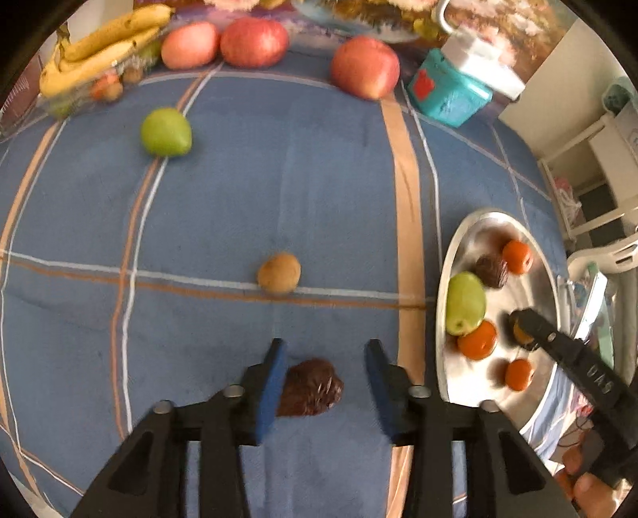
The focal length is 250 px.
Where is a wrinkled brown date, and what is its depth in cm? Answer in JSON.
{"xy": [310, 387], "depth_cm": 11.4}
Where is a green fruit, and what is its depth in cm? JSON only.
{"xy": [166, 132], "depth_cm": 12.9}
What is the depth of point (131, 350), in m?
0.121
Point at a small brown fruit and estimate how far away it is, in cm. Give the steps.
Location: (278, 273)
Opposite edges: (272, 293), (285, 252)
Span in pixels = sqrt((285 - 272)^2 + (293 - 252)^2) = 43 px
True span ≈ 2.6 cm
Depth = focal length * true span / span in pixels = 250 * 2.6 / 43 = 15.1 cm
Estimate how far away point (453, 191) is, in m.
0.211
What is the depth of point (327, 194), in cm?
17.5
